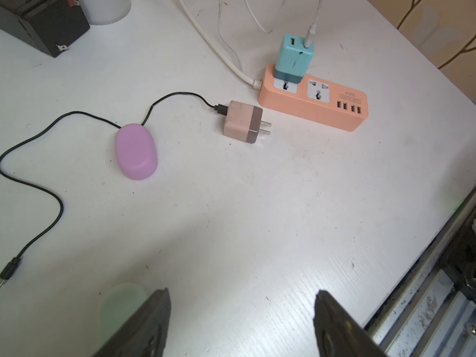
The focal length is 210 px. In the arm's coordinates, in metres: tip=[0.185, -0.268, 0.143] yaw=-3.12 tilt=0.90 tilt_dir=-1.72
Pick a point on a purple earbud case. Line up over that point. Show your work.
Purple earbud case: at (136, 151)
Spot straight below the gripper: (215, 290)
Error right in the image ~ -0.094 m
Error up in the image ~ 0.128 m
Image right, in the arm's axes = (cos(yaw), sin(yaw)) = (cos(-3.12), sin(-3.12)) = (-1.000, -0.022)
Image up, in the arm's axes = (-sin(yaw), cos(yaw)) = (0.022, -1.000)
Move = error right * image right + error up * image up = -0.094 * (-1.000, -0.022) + 0.128 * (0.022, -1.000) = (0.097, -0.126) m
Goal = tip + move = (0.185, -0.268) + (0.097, -0.126) = (0.282, -0.394) m
Distance to move = sqrt(0.097**2 + (-0.126)**2) = 0.159 m
Lined up to begin with (within 0.02 m)? 0.159 >= 0.02, so no
